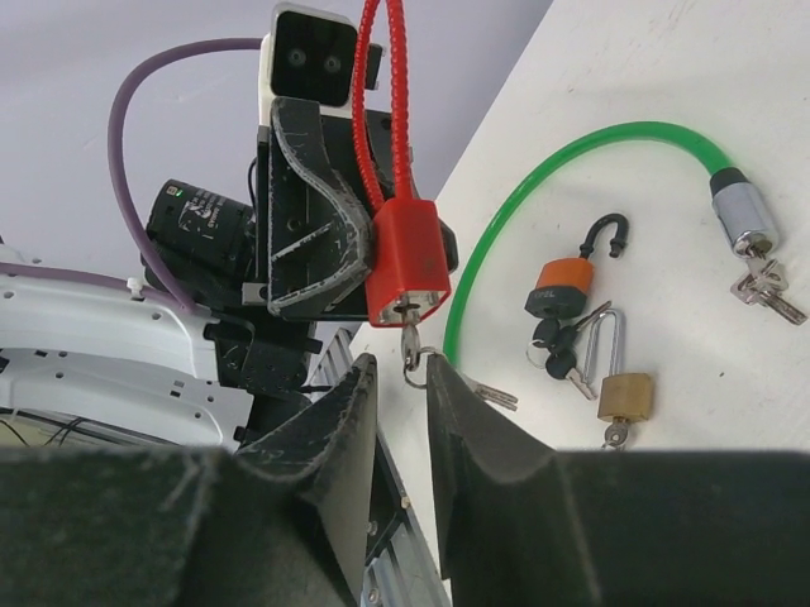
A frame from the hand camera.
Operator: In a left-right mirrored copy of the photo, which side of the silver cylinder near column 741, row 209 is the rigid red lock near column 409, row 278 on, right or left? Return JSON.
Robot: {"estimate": "right"}
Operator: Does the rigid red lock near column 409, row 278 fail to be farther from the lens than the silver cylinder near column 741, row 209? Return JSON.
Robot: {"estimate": "yes"}
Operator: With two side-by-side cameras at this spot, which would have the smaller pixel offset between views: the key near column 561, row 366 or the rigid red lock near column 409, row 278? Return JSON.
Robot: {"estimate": "the key"}
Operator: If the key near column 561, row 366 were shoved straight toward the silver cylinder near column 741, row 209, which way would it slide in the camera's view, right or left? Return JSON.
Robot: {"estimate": "right"}
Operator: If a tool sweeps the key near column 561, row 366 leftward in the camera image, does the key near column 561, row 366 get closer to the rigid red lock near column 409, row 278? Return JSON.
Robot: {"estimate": "yes"}
